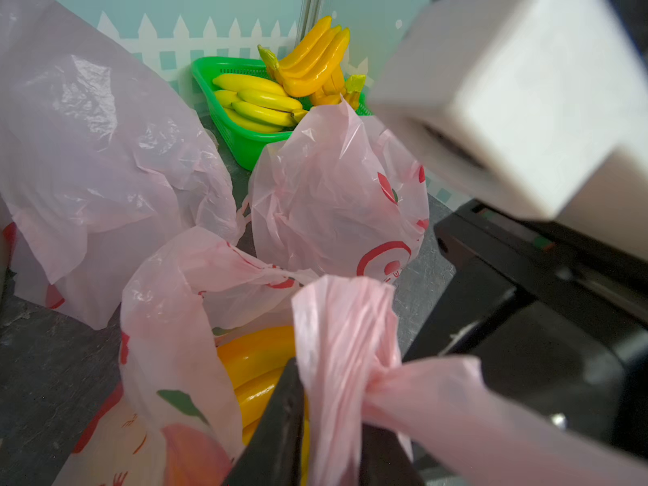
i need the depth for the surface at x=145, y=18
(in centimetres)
I'd estimate 47.0 cm.
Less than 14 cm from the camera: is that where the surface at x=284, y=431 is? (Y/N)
Y
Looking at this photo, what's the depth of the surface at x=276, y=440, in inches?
About 2.4 in from the camera.
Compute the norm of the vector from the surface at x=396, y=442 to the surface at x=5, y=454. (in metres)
Somewhere around 0.387 m.
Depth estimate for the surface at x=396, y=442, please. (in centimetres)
Estimated at 6.3 cm.
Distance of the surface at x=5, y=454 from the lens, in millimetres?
The depth is 253 mm.
